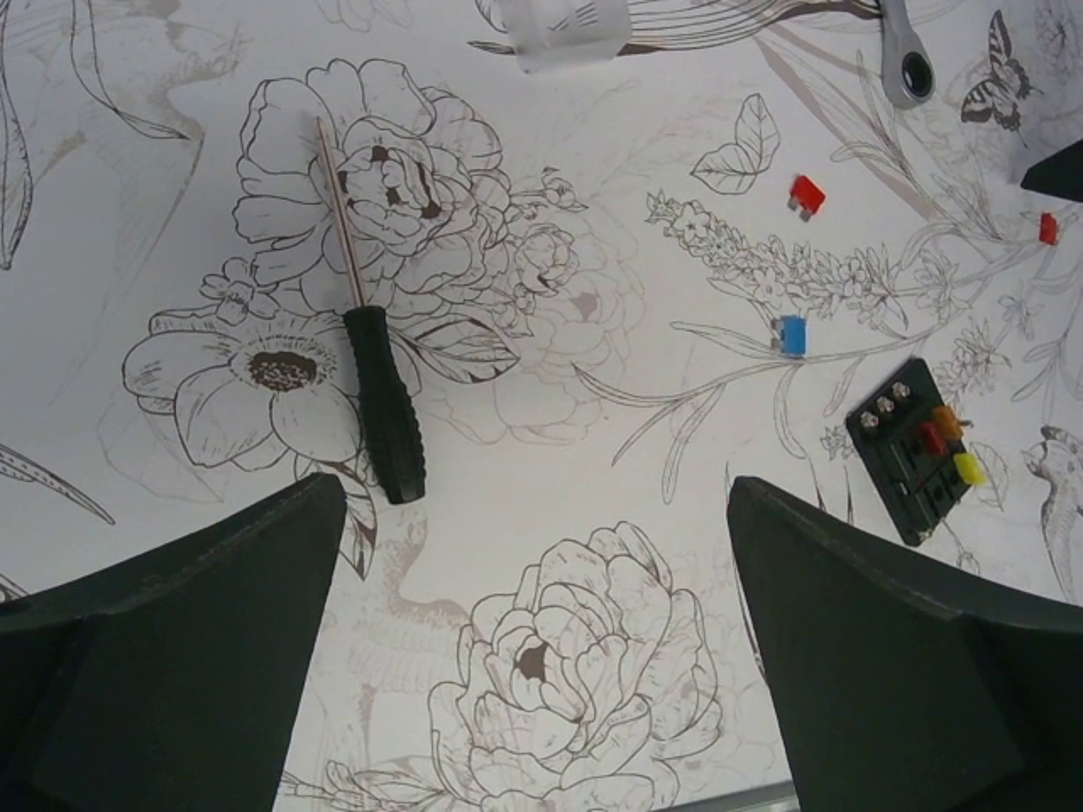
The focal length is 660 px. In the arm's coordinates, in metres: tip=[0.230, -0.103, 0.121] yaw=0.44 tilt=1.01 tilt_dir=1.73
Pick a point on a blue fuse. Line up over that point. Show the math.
Blue fuse: at (791, 325)
Spot straight below the gripper: (411, 475)
Gap right in the picture: about 0.196 m
Gap up in the picture: about 0.074 m
Picture right, in the arm's axes = (cos(yaw), sin(yaw)) = (cos(0.44), sin(0.44)) = (0.905, 0.426)
Picture up, in the arm's axes = (-sin(yaw), cos(yaw)) = (-0.426, 0.905)
Move = gap right * picture right + gap up * picture up = 0.196 * (0.905, 0.426) + 0.074 * (-0.426, 0.905) = (0.146, 0.150) m
Goal = tip + move = (0.230, -0.103) + (0.146, 0.150) = (0.376, 0.047) m
Distance to move = sqrt(0.146^2 + 0.150^2) = 0.209 m
Lined up before the move (within 0.02 m)? 0.209 >= 0.02, so no
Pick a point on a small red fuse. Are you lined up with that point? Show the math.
Small red fuse: at (806, 195)
Spot straight below the gripper: (411, 475)
Gap right in the picture: about 0.207 m
Gap up in the picture: about 0.144 m
Picture right, in the arm's axes = (cos(yaw), sin(yaw)) = (cos(0.44), sin(0.44)) = (0.905, 0.426)
Picture up, in the arm's axes = (-sin(yaw), cos(yaw)) = (-0.426, 0.905)
Move = gap right * picture right + gap up * picture up = 0.207 * (0.905, 0.426) + 0.144 * (-0.426, 0.905) = (0.126, 0.219) m
Goal = tip + move = (0.230, -0.103) + (0.126, 0.219) = (0.356, 0.116) m
Distance to move = sqrt(0.126^2 + 0.219^2) = 0.253 m
Lined up (within 0.02 m)? 0.253 >= 0.02, so no
